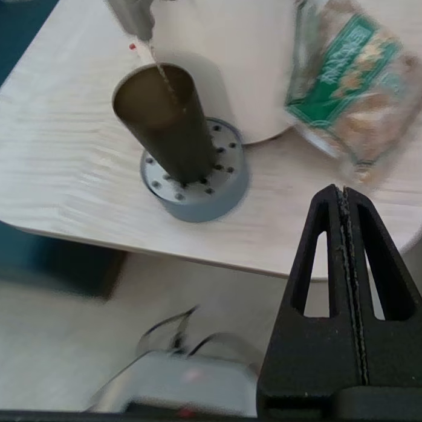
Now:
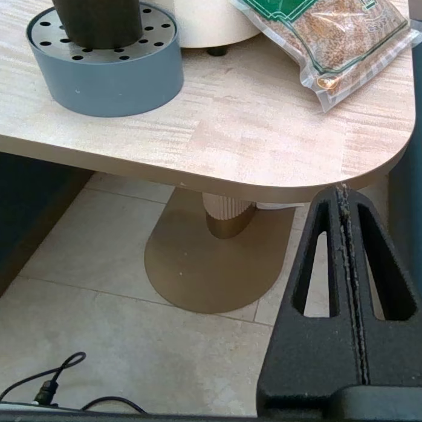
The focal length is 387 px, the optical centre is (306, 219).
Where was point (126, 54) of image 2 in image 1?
[209, 186]
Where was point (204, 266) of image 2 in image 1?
hidden
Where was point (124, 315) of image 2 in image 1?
[217, 276]
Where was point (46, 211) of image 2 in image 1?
hidden
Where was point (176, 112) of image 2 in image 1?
[249, 210]
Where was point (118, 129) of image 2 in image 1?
[211, 233]
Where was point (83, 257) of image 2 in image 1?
hidden
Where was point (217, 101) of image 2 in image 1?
[278, 193]
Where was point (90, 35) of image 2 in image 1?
[183, 176]
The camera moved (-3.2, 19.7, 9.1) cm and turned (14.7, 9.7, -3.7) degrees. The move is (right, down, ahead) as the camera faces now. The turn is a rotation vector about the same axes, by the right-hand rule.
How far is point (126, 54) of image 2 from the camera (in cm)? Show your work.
Same point in image 1: (209, 186)
Lens distortion: small
Without the rotation = (209, 186) rotated by (-14.7, -9.7, 3.7) degrees = (133, 278)
Parallax in y = 278 − 54 = 224 px
Pixels from centre = 278 − 219 = 59 px
Depth = (focal length × move down − pixels from centre × move ahead) ÷ parallax = (387 × 19.7 − 59 × 9.1) ÷ 224 = (7623.9 − 536.9) ÷ 224 = 7087 ÷ 224 = 31.6 cm
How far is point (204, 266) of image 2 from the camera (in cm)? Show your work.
Same point in image 1: hidden, so can't triangulate
Depth ≈ 103.3 cm
